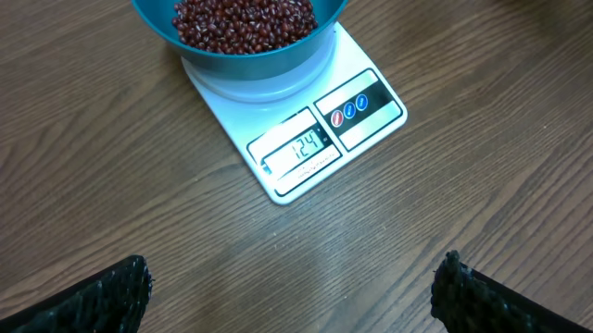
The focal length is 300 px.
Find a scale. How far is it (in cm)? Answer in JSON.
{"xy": [303, 118], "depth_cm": 27.1}
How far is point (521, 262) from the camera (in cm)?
26.4
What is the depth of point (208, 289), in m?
0.253
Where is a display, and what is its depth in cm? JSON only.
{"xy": [303, 147], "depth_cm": 26.7}
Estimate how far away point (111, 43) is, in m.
0.312
